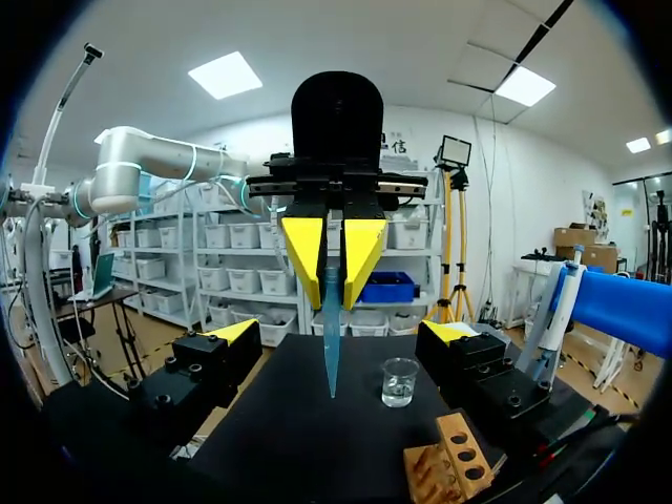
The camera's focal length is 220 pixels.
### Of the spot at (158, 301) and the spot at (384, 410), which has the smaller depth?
Between the spot at (158, 301) and the spot at (384, 410), the one more in the foreground is the spot at (384, 410).

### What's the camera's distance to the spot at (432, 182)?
The camera's distance to the spot at (432, 182) comes out to 1.70 meters.

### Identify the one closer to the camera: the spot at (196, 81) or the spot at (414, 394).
When the spot at (196, 81) and the spot at (414, 394) are compared by distance to the camera, the closer is the spot at (414, 394).

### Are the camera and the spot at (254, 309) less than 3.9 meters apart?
yes

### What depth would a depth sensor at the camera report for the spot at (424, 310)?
Looking through the camera, the spot at (424, 310) is about 2.06 meters away.

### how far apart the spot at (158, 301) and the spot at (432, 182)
distance from the spot at (158, 301) to the spot at (432, 182) is roughly 3.39 meters

